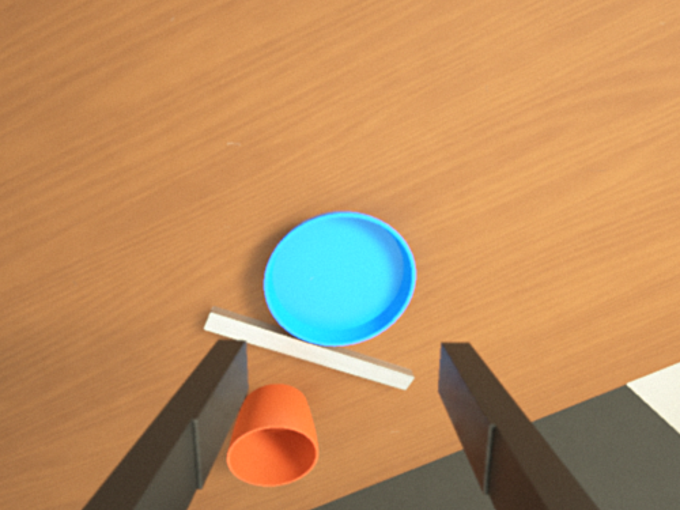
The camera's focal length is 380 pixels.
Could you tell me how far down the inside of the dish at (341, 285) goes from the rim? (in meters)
0.012
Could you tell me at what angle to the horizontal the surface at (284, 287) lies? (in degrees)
0
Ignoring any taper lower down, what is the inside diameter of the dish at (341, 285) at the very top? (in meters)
0.097
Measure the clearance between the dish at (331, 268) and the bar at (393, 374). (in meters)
0.008
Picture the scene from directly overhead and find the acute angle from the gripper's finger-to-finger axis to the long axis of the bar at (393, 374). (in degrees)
27
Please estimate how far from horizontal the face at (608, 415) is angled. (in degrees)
90
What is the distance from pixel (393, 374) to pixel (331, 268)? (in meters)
0.109
